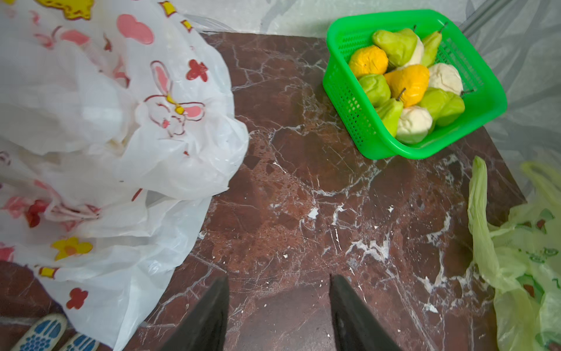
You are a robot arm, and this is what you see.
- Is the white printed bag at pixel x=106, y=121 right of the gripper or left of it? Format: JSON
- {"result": "left"}
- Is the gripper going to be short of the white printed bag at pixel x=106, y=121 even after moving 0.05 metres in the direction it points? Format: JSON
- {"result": true}
